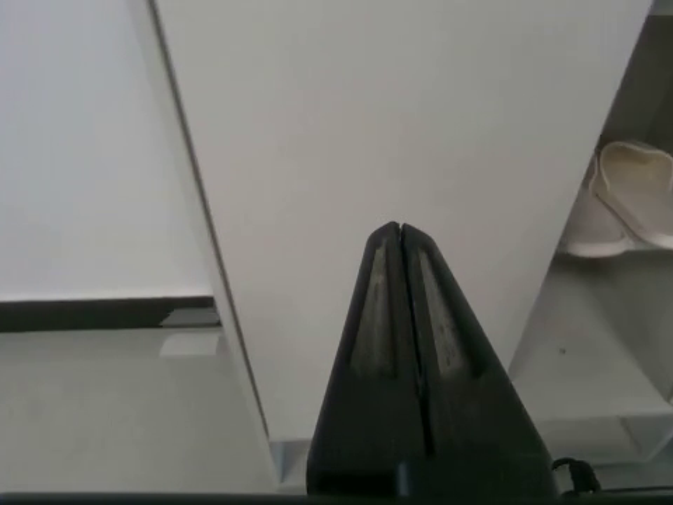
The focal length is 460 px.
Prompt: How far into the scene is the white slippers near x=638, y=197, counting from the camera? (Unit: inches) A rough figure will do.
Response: 20 inches.

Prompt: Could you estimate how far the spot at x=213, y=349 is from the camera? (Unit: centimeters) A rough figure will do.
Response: 85 centimeters.

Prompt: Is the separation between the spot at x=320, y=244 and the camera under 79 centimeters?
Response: Yep.

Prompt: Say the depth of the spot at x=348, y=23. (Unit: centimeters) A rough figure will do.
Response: 24 centimeters.

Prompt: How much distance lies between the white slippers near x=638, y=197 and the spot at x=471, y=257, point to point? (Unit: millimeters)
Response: 285 millimeters.

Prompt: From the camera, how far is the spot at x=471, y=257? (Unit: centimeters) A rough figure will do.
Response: 36 centimeters.

